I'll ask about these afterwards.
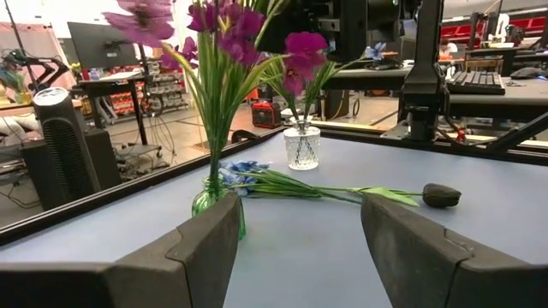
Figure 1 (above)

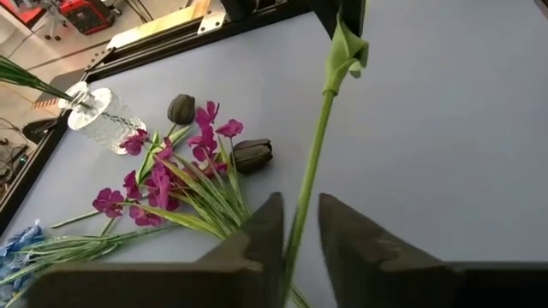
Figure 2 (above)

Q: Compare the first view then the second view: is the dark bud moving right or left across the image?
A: left
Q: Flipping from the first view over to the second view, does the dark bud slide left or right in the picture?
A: left
